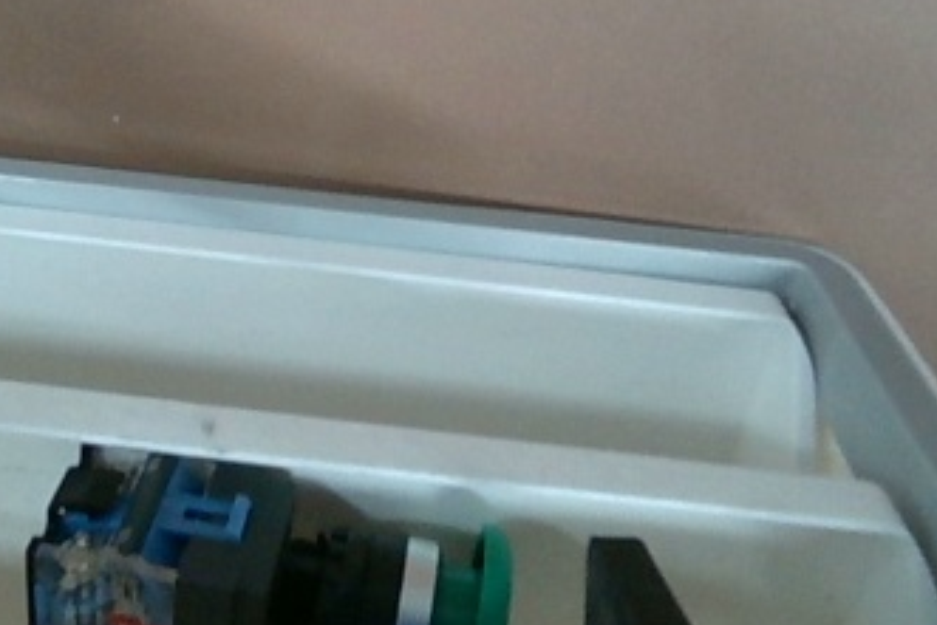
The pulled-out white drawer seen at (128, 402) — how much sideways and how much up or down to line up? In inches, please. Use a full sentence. Depth aside, aligning with the pulled-out white drawer seen at (128, 402) needs a move of 1.0in left and 0.8in up.
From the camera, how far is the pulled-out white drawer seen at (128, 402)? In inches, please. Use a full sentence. The estimated depth of the pulled-out white drawer seen at (128, 402) from the camera is 7.6in.
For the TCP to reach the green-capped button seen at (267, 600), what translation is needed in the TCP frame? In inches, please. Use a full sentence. For the jaws to reach the green-capped button seen at (267, 600), they need to travel 0.0in right, 0.1in down and 0.1in forward.
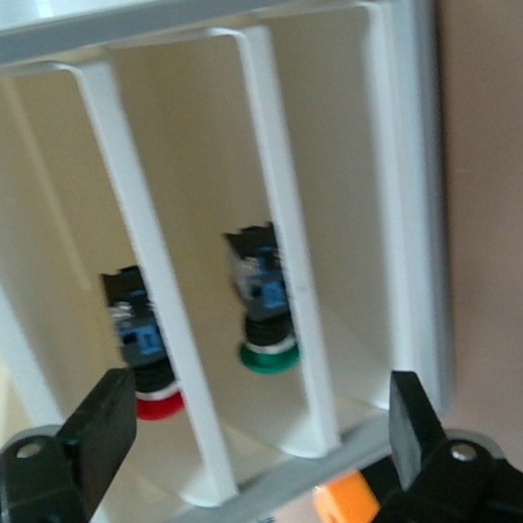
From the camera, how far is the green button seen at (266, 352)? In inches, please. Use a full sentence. The estimated depth of the green button seen at (266, 352) from the camera is 11.4in.
